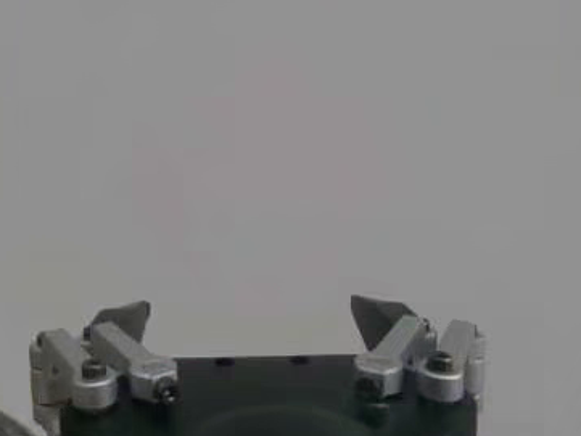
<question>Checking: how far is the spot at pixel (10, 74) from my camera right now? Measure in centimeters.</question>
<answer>~66.1 cm</answer>
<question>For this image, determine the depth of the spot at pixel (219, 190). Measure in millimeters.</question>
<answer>~540 mm</answer>
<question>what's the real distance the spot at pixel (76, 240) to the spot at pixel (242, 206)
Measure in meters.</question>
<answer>~0.221 m</answer>
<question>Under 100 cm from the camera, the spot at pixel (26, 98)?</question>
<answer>yep</answer>
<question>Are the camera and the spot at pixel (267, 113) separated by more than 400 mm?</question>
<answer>yep</answer>
